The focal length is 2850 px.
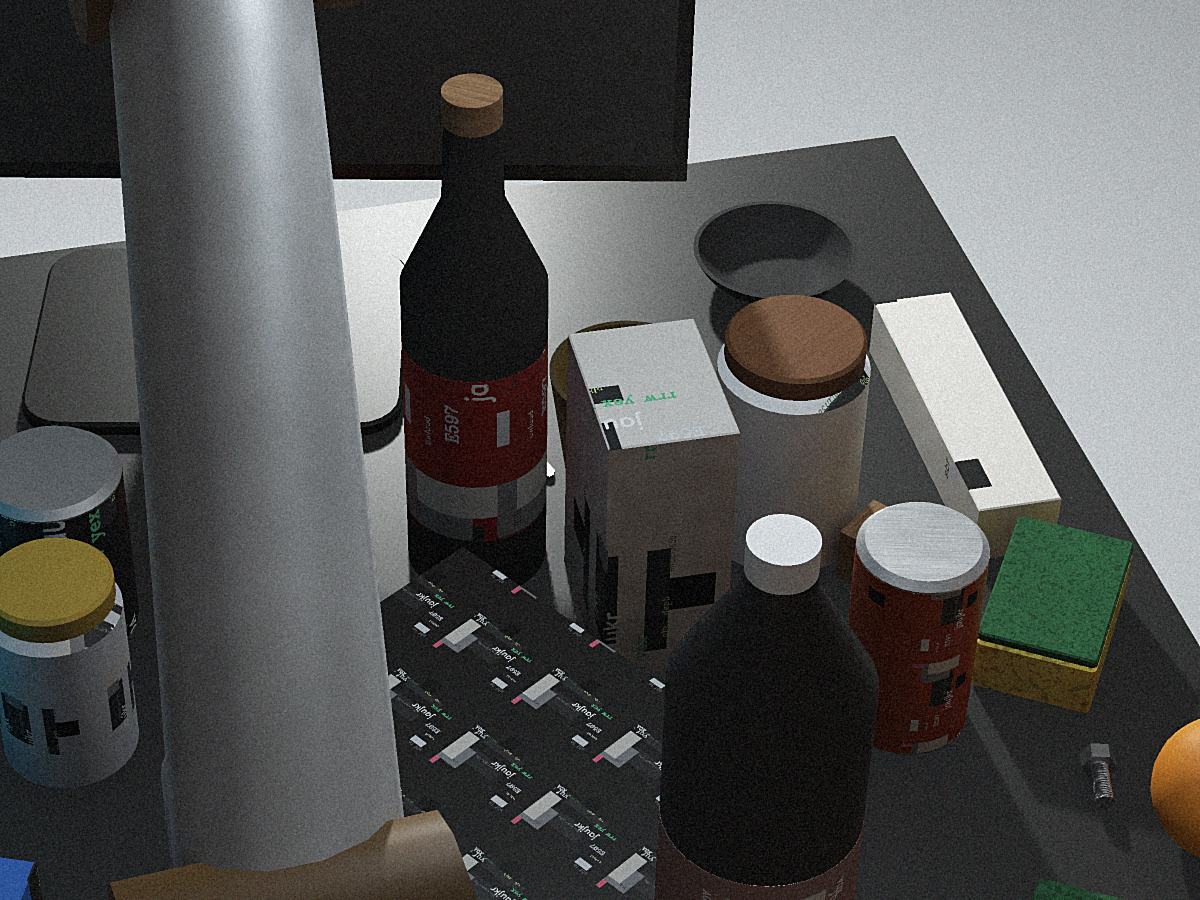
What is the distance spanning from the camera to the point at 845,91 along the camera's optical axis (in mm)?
3608

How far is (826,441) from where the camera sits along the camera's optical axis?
149.4 centimetres

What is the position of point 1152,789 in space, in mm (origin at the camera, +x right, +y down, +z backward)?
(272, 167, -1401)

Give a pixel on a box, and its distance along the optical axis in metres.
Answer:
(647, 486), 1.412 metres

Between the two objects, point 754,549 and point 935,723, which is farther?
point 935,723

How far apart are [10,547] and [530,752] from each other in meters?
0.288

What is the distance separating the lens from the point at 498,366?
144.0 cm

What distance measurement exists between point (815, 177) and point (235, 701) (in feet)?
3.810

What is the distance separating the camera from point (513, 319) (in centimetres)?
142.6

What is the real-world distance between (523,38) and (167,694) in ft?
2.823

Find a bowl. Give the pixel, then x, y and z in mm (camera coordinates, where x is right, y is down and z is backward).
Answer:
(774,251), at (109, -124, -1778)

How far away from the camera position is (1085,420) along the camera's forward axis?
312.3 cm

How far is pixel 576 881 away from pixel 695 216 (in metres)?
0.606

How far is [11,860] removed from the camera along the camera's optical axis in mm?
1340

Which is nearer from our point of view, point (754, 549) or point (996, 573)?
point (754, 549)

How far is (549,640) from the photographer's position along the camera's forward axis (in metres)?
1.442

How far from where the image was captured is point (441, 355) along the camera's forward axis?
56.57 inches

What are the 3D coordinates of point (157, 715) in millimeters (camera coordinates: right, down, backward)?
(-228, 137, -1470)

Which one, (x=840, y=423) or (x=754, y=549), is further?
(x=840, y=423)
